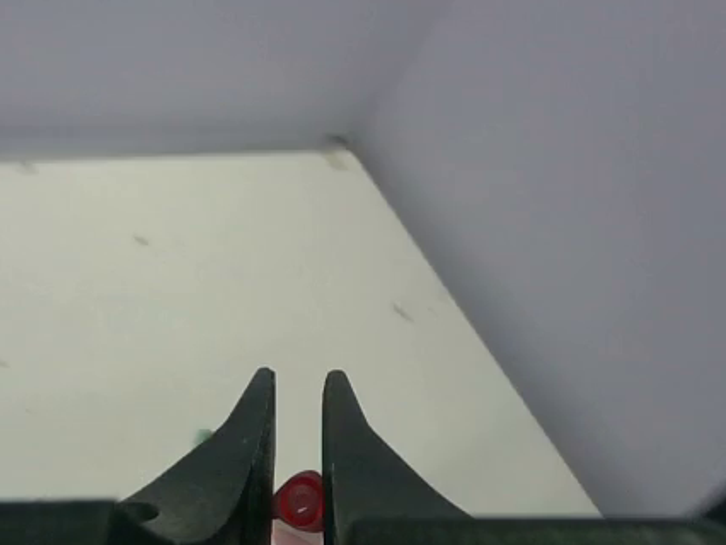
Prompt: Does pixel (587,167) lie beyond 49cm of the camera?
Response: Yes.

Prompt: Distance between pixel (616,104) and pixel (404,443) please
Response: Approx. 42.6cm.

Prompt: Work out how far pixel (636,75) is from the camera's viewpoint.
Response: Approx. 71.6cm.

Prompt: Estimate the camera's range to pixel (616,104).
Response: Approx. 73.3cm.

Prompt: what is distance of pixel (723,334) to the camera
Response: Approx. 67.8cm.

